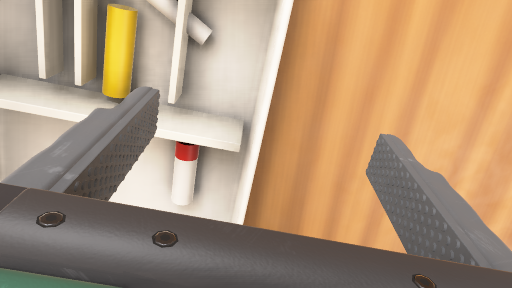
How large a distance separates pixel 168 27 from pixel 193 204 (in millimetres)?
185

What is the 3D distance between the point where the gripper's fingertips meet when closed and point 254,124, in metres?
0.121

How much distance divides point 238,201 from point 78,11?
204 millimetres

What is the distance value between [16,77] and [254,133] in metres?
0.235

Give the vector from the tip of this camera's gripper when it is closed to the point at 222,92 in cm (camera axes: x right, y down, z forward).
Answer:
(-3.7, -4.3, 15.9)

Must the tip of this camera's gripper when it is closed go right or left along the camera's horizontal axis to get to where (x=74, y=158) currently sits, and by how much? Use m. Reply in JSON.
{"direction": "left", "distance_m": 0.058}

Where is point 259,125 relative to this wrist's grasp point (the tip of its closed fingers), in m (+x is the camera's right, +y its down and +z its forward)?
(-0.003, -0.008, 0.080)

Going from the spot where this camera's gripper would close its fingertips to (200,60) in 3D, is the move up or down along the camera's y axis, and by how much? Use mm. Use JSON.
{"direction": "up", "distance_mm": 71}

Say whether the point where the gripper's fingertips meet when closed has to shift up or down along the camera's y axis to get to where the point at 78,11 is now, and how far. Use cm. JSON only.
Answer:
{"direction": "up", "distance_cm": 9.9}

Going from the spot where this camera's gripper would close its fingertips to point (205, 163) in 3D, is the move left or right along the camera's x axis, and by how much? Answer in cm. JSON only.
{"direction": "left", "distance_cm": 5.8}

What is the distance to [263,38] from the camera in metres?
0.323

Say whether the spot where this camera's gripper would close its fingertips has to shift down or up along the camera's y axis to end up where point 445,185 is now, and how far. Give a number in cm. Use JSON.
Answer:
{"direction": "down", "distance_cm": 2.2}

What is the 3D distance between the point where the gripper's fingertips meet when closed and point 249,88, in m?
0.164

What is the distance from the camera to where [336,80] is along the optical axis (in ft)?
1.138

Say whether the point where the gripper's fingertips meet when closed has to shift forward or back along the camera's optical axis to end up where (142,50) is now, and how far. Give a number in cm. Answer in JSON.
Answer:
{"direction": "forward", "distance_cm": 14.4}

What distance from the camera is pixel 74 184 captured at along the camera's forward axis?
98mm

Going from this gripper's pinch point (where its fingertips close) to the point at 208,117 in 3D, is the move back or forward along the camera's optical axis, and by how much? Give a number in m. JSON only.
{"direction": "forward", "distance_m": 0.158}

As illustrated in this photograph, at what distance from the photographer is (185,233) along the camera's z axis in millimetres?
70

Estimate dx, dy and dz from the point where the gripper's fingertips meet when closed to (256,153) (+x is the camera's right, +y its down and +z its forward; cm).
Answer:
(-0.5, 1.3, 8.9)

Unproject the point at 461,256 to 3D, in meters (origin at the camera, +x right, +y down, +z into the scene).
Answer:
(0.060, 0.033, 0.106)
